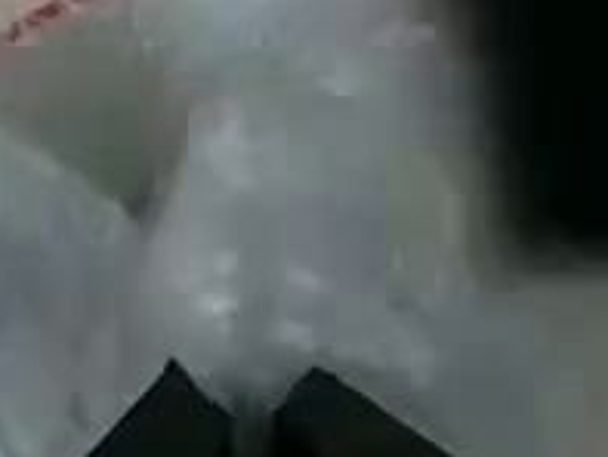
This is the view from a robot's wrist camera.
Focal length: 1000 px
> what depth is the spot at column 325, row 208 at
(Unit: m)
0.117m
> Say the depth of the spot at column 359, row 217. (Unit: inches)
4.7in
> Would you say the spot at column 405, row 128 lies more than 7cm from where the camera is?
yes
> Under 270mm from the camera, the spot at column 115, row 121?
yes
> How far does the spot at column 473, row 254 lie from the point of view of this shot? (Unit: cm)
13.0cm
